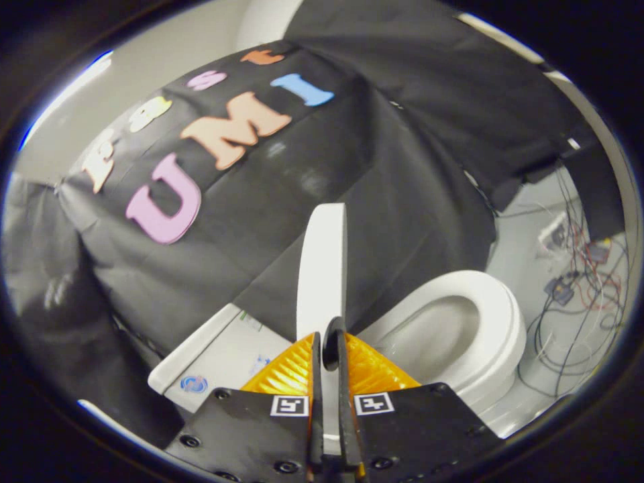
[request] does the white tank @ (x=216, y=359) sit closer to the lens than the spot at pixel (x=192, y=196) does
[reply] Yes
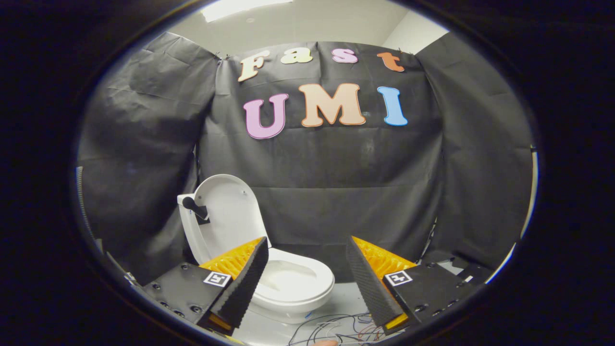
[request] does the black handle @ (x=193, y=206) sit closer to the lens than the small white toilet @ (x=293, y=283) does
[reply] Yes
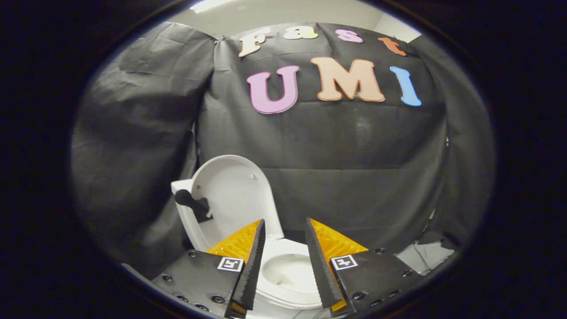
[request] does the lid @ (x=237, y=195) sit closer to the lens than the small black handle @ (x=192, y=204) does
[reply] No
